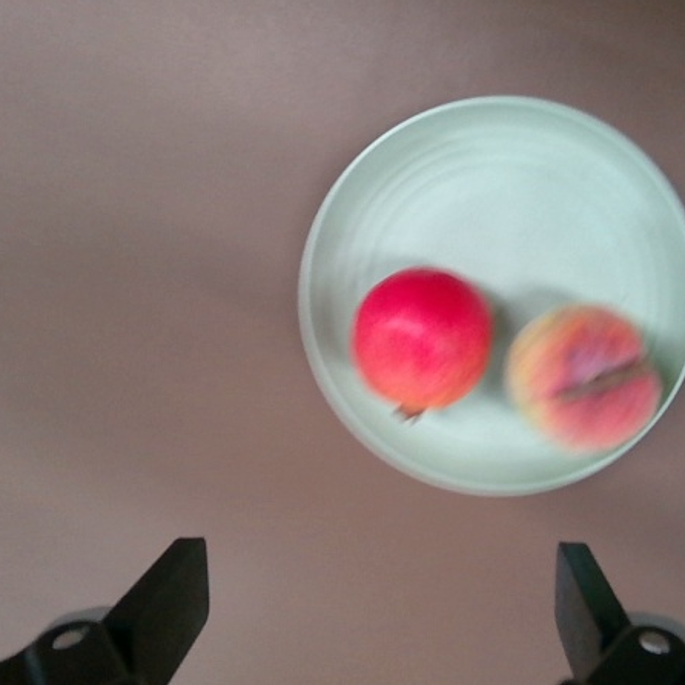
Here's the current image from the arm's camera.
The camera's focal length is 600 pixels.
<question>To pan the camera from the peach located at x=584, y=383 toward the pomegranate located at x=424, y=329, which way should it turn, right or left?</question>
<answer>left</answer>
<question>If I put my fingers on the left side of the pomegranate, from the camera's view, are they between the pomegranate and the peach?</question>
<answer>no</answer>
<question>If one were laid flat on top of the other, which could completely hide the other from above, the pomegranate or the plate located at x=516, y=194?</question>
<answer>the plate</answer>
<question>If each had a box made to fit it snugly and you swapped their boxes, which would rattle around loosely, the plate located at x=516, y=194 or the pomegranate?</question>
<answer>the pomegranate</answer>
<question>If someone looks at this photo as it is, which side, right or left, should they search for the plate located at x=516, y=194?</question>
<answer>right</answer>
